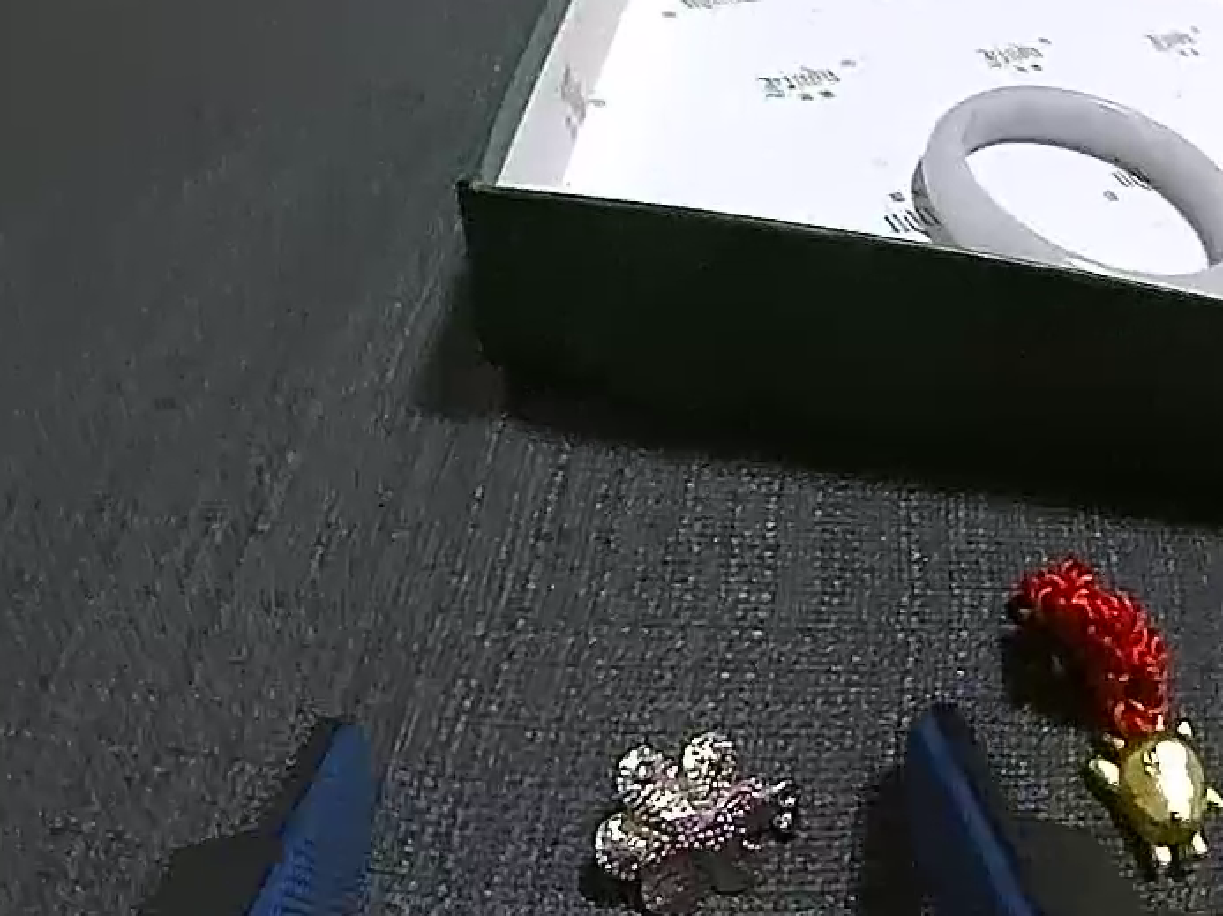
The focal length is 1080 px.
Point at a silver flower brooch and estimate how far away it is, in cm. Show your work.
Location: (689, 840)
Edge pixels: (632, 904), (735, 754)
Apparent span = √((735 - 632)² + (904 - 754)²) = 182 px
True span ≈ 2.0 cm
Depth = focal length × true span / apparent span = 1080 × 2.0 / 182 = 11.9 cm
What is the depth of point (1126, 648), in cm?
12.5
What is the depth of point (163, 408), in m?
0.160
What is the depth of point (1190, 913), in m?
0.113
